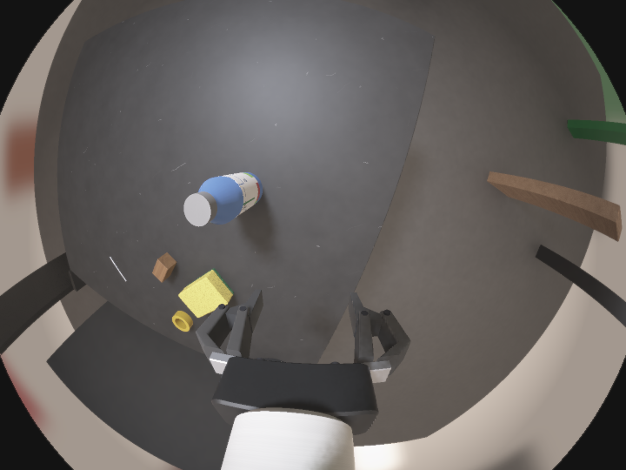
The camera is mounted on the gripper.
Measured from the camera, the bottle at <223, 198> is 7.3 inches away.
From the camera's viewpoint, the closer of the sponge at <206, 293> and the point at <446, 253> is the sponge at <206, 293>.
The vector from the sponge at <206, 293> to the block at <164, 267> has a length of 3.8 inches.
Of the pair the point at <285, 219> and the point at <429, 184>, the one farther out is the point at <429, 184>.
The estimated depth of the block at <164, 267> from the camera is 12.2 inches.
Of the point at <138, 148> and the point at <342, 329>, the one nearer the lens is the point at <138, 148>.
